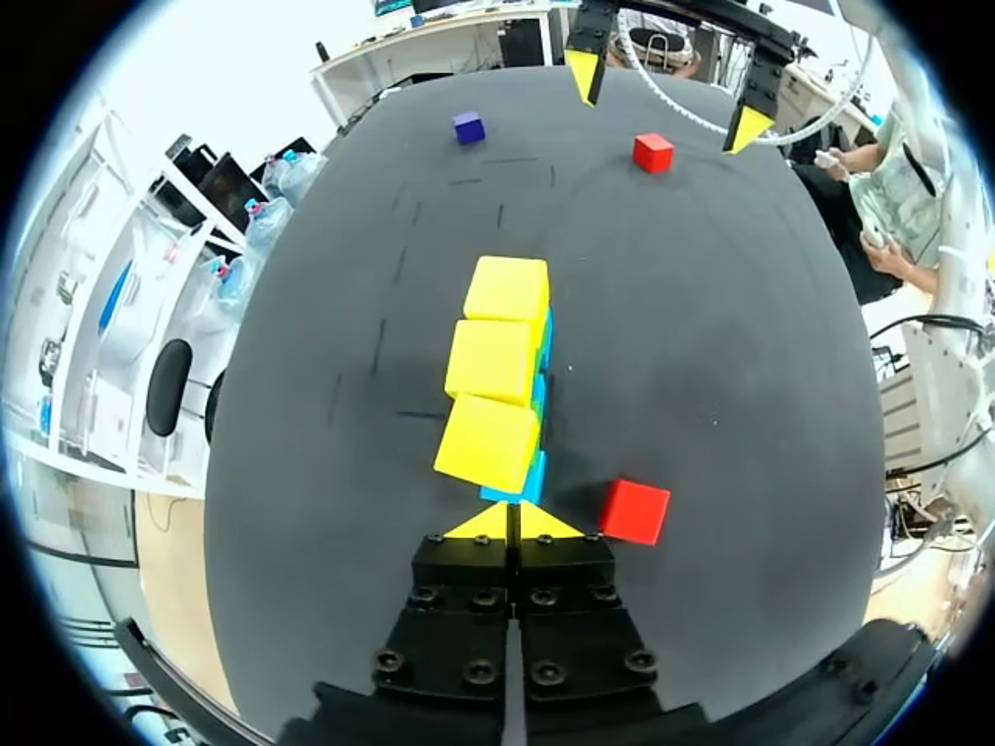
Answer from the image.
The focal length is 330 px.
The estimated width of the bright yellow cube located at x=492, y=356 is 0.033 m.
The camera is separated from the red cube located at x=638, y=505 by 0.153 m.
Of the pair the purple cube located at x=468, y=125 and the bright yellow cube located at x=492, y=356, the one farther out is the purple cube.
